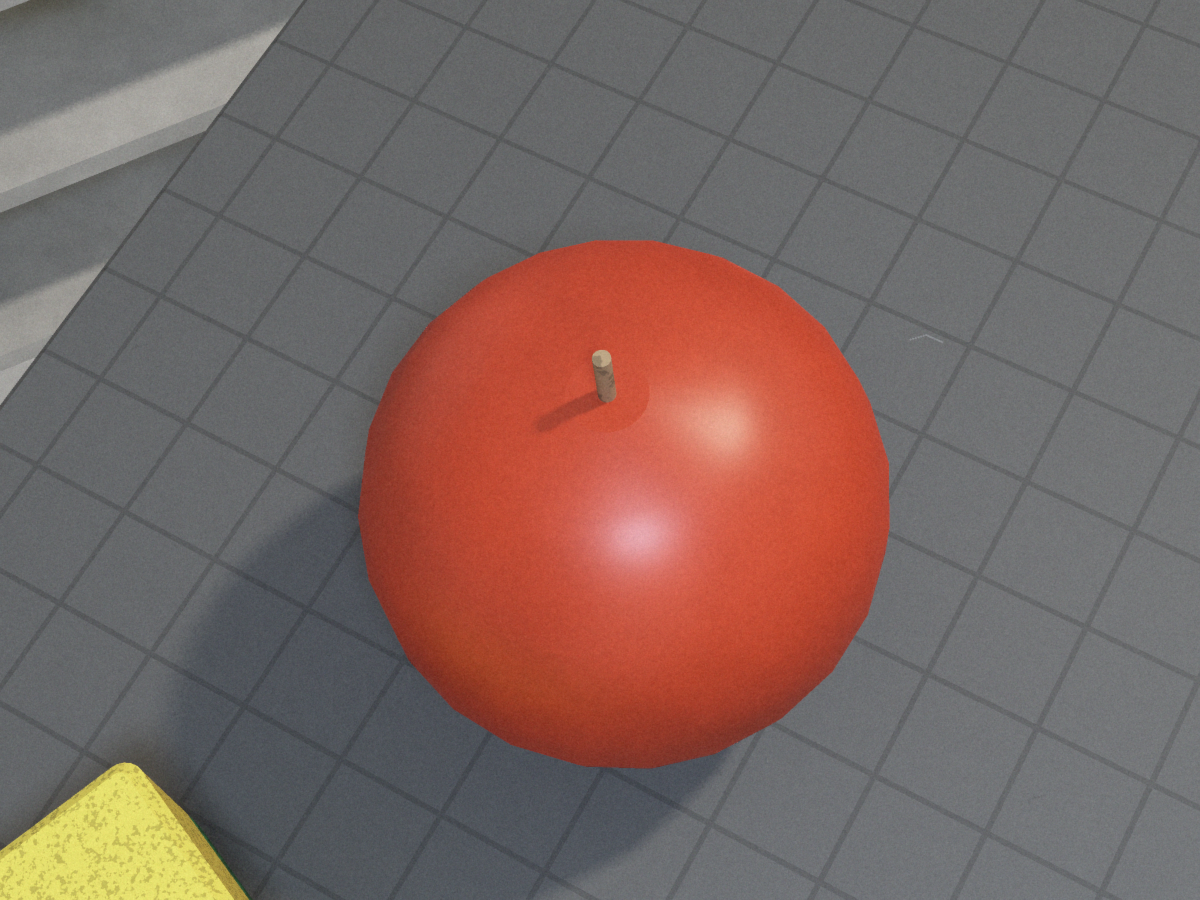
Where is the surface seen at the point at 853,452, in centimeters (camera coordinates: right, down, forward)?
(3.5, 0.0, 26.9)

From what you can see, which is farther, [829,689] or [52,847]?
[829,689]

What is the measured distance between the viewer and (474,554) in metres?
0.258

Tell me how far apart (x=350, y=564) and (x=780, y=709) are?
8.8 centimetres

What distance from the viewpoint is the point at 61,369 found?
1.146ft

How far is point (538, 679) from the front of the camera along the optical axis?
0.857 feet

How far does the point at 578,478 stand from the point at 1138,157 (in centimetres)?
15.1

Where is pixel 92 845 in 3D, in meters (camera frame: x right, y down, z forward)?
(-0.072, 0.056, 0.275)

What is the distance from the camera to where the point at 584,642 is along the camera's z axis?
25.6 cm

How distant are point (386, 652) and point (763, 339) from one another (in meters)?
0.094

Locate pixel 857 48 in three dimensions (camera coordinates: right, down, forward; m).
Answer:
(0.049, -0.076, 0.366)

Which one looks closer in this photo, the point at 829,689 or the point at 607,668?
the point at 607,668

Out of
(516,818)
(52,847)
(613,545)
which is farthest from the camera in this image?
(516,818)

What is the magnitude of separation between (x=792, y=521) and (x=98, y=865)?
10.9 centimetres

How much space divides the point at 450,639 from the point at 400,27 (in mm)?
156

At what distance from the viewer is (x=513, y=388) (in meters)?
0.261

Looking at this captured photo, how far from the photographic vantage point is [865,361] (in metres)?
0.338

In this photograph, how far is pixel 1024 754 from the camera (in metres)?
0.306

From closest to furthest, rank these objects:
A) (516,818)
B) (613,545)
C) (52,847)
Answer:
(613,545) → (52,847) → (516,818)

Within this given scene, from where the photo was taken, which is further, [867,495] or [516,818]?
[516,818]

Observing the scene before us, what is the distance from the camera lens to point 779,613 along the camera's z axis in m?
0.260

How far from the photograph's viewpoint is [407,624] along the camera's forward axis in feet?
0.893

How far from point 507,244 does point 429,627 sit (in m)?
0.106
